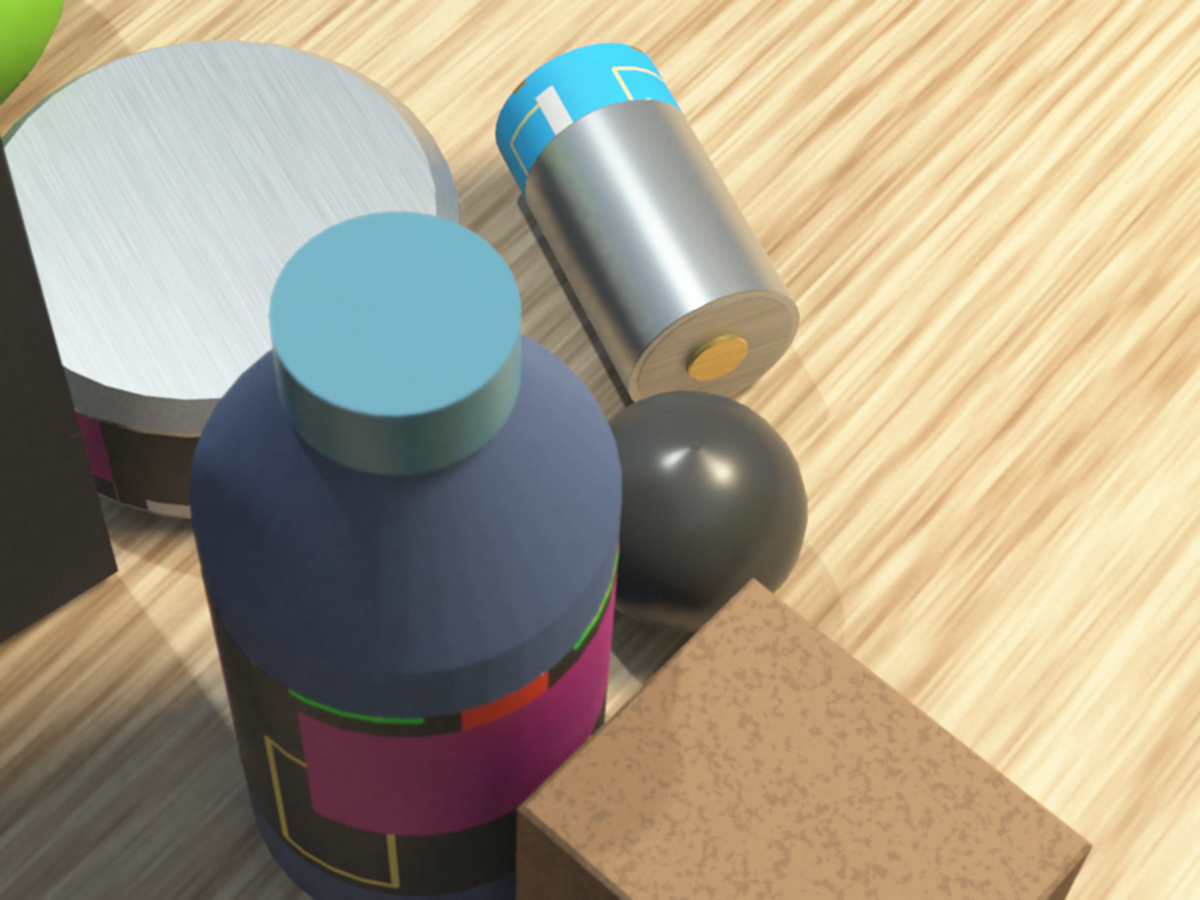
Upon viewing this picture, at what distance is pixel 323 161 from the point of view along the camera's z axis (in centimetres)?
41.5

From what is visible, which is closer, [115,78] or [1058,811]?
[1058,811]

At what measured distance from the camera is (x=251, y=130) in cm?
41.9

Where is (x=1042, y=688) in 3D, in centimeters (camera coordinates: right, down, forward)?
(7.4, 4.0, 40.4)

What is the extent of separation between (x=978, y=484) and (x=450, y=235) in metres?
0.161

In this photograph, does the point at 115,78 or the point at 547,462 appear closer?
the point at 547,462

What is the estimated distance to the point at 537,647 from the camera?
311mm

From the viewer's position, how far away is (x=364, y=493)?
293 mm

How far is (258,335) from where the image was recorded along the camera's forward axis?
1.296 ft

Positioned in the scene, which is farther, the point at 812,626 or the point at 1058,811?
the point at 1058,811

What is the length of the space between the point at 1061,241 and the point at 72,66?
0.638ft

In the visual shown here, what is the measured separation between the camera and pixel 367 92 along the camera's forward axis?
42.4 cm

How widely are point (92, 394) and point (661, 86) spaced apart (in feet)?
0.391

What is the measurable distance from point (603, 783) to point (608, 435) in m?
0.048

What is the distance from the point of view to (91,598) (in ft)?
1.337

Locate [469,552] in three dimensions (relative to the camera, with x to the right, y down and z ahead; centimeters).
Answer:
(-1.6, 1.3, 29.8)

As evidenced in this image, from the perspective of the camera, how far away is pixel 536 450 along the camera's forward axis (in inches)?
11.90
